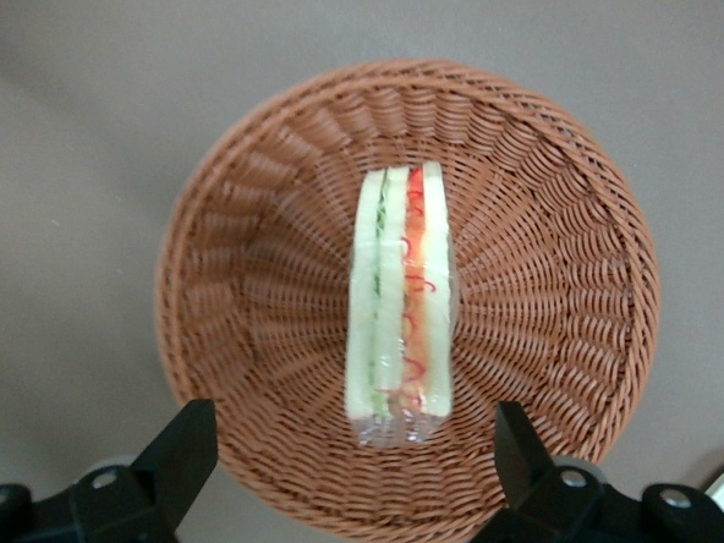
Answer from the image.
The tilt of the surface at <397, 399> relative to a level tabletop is 15°.
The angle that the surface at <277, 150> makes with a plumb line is 28°.
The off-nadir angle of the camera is 12°.
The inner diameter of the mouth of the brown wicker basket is 270 millimetres.
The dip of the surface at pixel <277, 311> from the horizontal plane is 4°.
